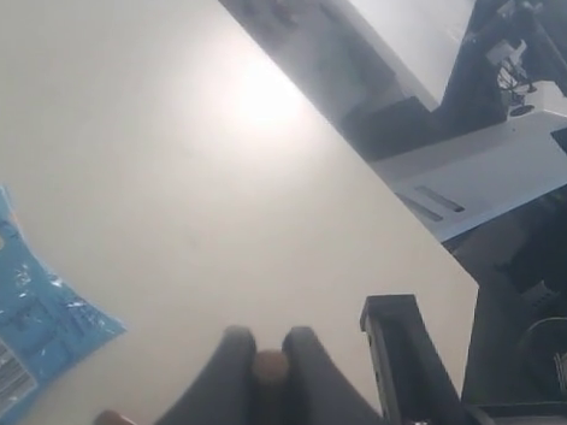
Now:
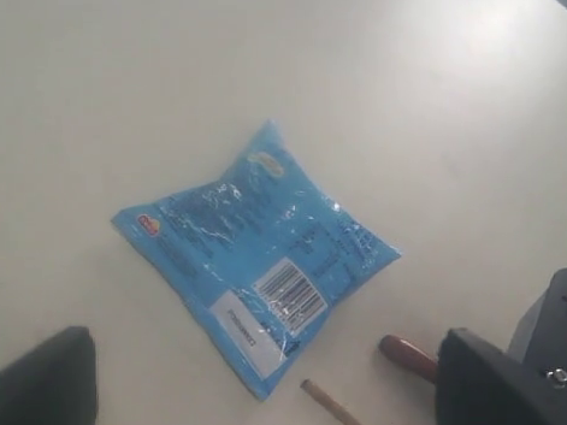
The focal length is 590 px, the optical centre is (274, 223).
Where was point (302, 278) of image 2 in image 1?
[11, 358]
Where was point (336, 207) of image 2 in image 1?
[58, 283]
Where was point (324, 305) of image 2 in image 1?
[34, 384]
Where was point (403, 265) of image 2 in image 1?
[128, 338]
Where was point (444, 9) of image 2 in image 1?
[204, 89]
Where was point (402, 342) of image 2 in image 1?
[122, 418]
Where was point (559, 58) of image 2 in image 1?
[300, 146]
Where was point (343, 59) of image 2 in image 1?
[97, 127]
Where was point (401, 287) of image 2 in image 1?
[127, 359]
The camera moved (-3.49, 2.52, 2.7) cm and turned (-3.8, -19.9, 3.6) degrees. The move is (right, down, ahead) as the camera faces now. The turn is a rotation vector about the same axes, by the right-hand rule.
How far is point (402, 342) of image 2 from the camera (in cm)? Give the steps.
Same point in image 1: (122, 418)
Lens distortion: small
Corrected for the turn = (122, 418) rotated by (3.8, 19.9, -3.6) degrees = (342, 374)
Parallax in x = 342 - 402 = -60 px
Pixels from centre = 342 - 274 = 68 px
Depth = (focal length · move right - pixels from centre · move ahead) / parallax = (590 · (-3.49) - 68 · 2.7) / (-60) = (-2059.1 - 183.6) / (-60) = -2242.7 / (-60) = 37.4 cm
